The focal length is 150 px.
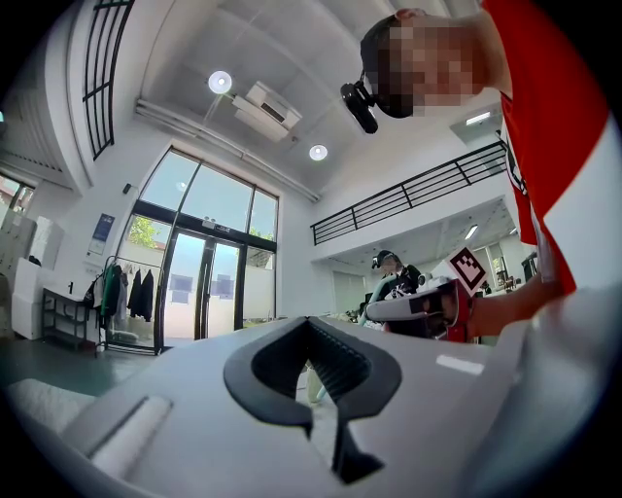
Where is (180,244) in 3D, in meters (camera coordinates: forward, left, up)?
(2.341, 2.559, 0.052)

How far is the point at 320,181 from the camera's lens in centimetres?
542.1

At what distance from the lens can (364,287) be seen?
7066 millimetres

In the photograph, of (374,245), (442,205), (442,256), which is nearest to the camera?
(442,205)

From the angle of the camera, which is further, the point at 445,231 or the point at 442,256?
the point at 442,256

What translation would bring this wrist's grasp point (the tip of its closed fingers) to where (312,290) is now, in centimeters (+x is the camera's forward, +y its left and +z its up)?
(430.7, -6.5, -127.8)

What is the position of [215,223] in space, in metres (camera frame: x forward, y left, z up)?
(2.938, 2.125, 0.540)

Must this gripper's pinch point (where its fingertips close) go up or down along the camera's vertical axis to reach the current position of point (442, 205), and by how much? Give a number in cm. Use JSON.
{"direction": "up", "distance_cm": 96.6}

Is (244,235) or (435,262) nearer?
(244,235)

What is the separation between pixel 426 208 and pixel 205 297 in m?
5.064

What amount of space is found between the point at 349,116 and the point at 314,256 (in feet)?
15.058

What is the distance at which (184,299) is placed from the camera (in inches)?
85.20

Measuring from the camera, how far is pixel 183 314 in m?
2.069

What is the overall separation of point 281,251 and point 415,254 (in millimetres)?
5181

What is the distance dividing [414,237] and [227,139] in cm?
579.7

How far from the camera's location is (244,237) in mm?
3424

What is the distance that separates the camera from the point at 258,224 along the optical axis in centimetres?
394.0

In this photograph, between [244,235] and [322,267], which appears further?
[322,267]

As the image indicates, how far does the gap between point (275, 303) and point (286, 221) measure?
2.400m

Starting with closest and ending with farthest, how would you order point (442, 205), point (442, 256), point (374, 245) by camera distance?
1. point (442, 205)
2. point (374, 245)
3. point (442, 256)

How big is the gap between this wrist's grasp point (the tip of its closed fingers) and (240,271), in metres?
3.469

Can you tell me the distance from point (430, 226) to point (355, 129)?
12.290 feet

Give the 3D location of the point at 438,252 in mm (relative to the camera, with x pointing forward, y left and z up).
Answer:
(5033, -5439, -218)

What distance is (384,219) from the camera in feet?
11.227

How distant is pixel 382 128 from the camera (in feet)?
12.682

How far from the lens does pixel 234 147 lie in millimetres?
3076

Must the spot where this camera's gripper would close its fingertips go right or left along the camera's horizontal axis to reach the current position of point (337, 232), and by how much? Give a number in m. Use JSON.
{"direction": "right", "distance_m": 0.842}
